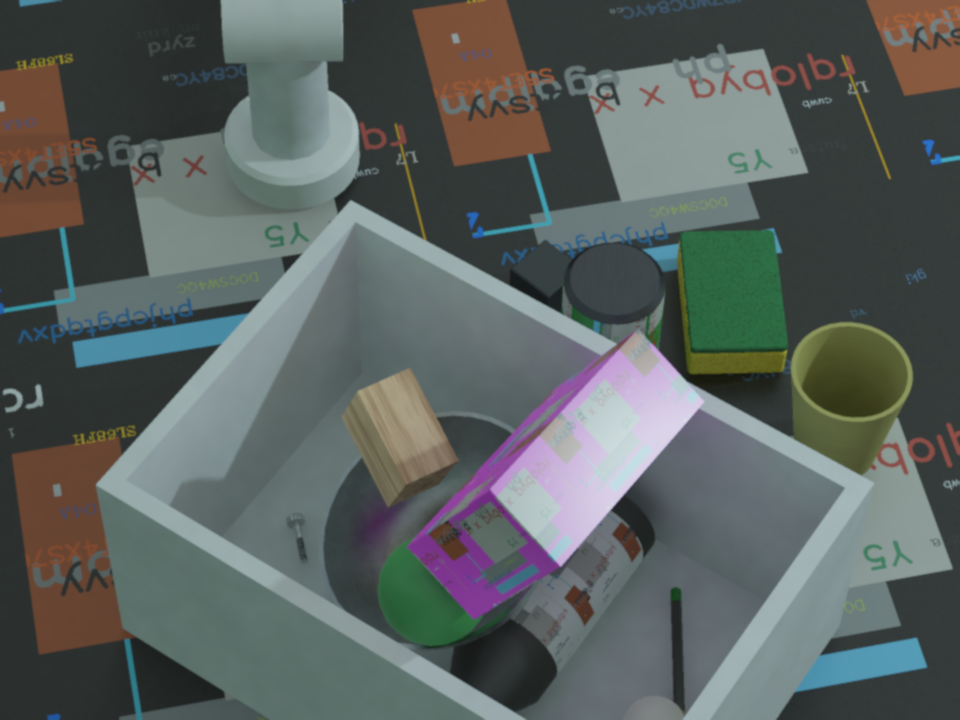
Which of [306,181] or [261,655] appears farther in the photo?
[306,181]

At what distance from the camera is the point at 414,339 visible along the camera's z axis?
177.4 cm

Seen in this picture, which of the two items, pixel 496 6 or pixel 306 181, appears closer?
pixel 306 181

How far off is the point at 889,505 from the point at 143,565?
50.2 cm

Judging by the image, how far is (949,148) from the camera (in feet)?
6.48

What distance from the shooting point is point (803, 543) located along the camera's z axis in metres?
1.67

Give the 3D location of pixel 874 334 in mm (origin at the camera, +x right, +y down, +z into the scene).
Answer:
(258, -17, 1769)

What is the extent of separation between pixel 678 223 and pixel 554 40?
0.636 ft

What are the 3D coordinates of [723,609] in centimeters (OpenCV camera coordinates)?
(15.7, 16.1, 174.5)

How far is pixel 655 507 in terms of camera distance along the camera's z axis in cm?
174.6

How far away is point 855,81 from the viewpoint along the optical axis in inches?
79.21

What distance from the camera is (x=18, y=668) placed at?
1716 millimetres

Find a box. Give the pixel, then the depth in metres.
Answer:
(556, 476), 1.521 metres

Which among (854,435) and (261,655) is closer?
(261,655)

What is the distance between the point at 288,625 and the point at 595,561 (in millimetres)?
220

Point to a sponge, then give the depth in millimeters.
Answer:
(731,302), 1853 millimeters

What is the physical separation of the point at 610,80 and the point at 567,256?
19.9 cm

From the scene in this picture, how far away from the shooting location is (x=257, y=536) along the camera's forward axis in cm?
177.2

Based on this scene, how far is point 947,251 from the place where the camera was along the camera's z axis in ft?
6.30
